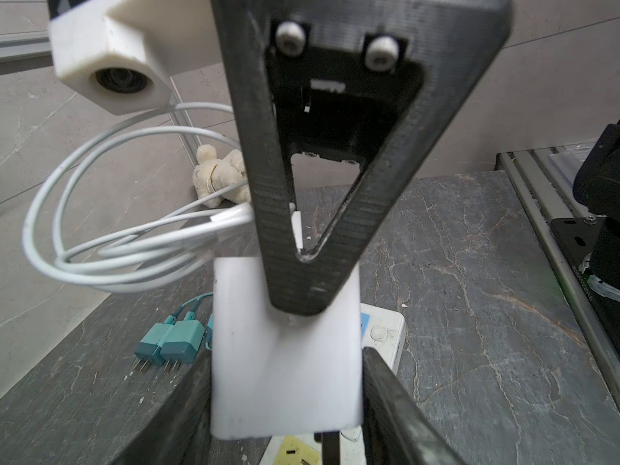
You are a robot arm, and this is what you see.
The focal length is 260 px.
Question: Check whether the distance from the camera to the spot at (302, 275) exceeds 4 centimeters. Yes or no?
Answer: yes

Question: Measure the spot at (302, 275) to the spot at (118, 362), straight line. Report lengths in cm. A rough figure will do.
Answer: approximately 44 centimeters

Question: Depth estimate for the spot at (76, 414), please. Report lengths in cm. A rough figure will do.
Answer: approximately 32 centimeters

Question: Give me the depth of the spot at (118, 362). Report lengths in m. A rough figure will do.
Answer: approximately 0.37 meters

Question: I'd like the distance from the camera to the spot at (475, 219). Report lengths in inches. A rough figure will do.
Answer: approximately 16 inches

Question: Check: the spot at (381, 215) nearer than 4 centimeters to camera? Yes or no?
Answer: no

